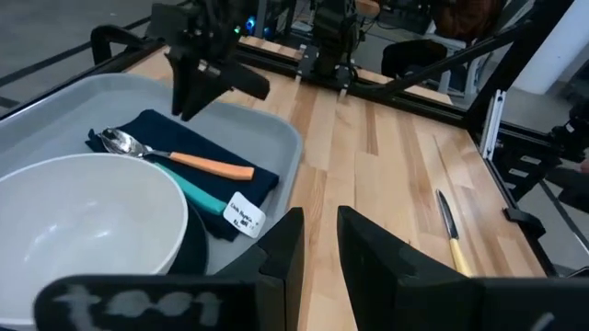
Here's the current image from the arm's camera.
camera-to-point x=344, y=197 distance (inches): 16.9
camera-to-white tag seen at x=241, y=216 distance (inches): 13.4
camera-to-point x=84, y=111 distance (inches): 17.0
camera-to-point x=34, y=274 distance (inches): 8.7
